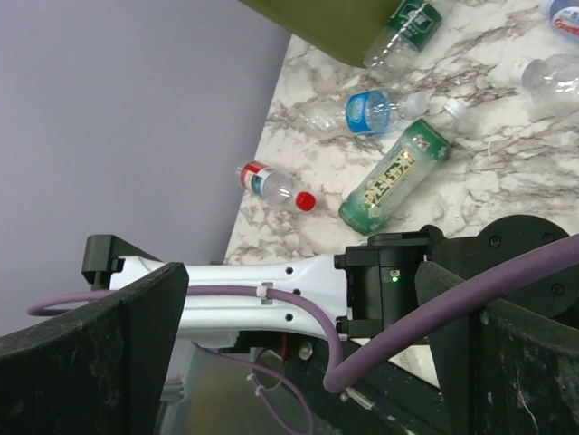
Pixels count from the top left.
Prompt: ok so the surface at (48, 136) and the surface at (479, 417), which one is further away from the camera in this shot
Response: the surface at (48, 136)

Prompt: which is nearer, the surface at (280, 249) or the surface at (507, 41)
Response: the surface at (507, 41)

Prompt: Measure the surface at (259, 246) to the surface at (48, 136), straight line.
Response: about 42.0 centimeters

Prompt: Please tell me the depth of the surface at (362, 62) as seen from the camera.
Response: about 67.2 centimeters

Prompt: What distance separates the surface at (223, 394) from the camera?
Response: about 78.1 centimeters

